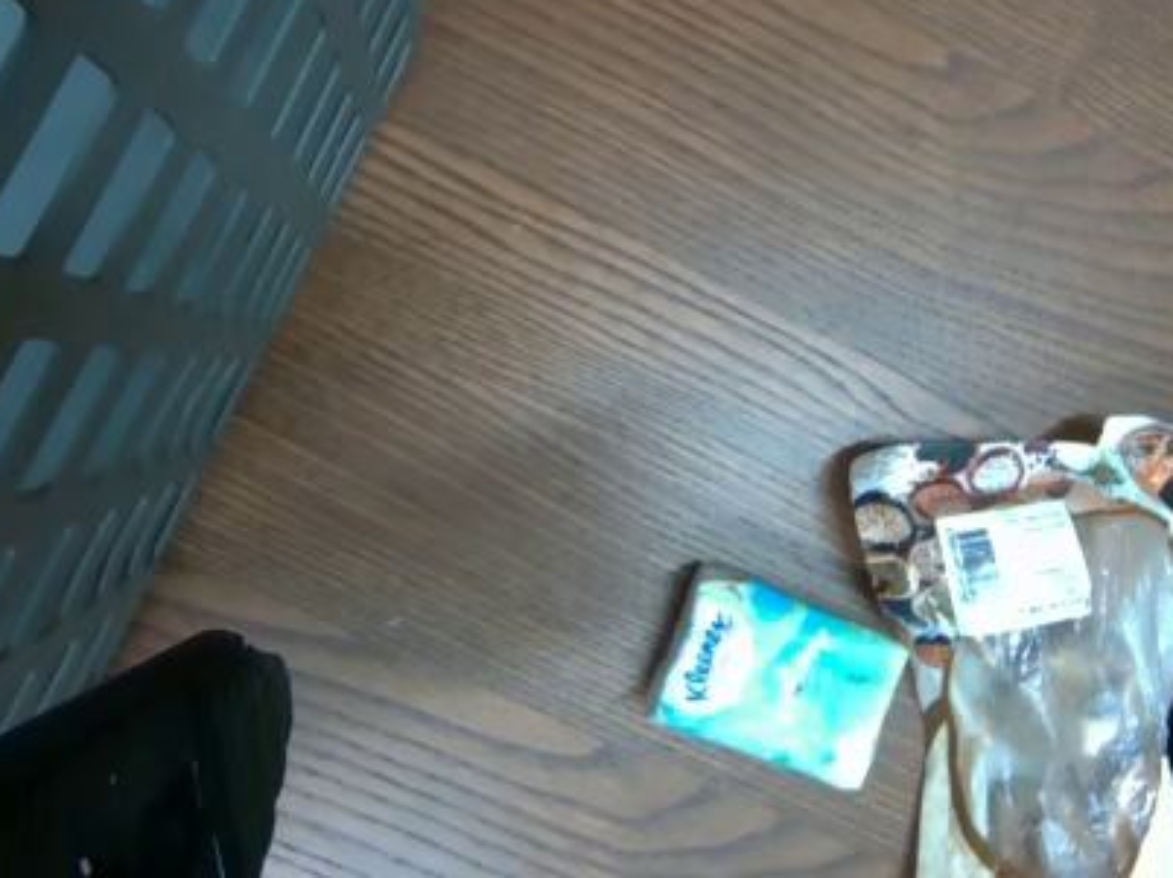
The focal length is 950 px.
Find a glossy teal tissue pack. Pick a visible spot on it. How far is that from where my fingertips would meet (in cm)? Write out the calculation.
Where the fingertips would meet: at (709, 691), depth ≈ 9.5 cm
Glossy teal tissue pack: at (777, 675), depth ≈ 30.9 cm
Forward = object depth - fingertip depth = 30.9 - 9.5 = 21.4 cm
Right of the fingertips ≈ 2.0 cm
Down from the fingertips ≈ 7.1 cm
Total distance = √(forward² + right² + down²) = √(21.4² + 2.0² + 7.1²) = 22.6 cm
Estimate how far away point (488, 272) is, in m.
0.33
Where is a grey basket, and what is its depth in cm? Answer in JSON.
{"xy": [103, 30], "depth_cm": 11.6}
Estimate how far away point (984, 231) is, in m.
0.36
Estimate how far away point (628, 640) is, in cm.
33.2
